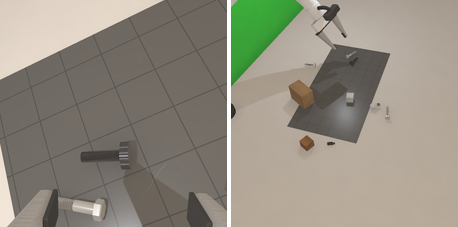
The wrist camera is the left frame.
The distance from the fingertips to the bolt seen at x=111, y=156 is ten centimetres.
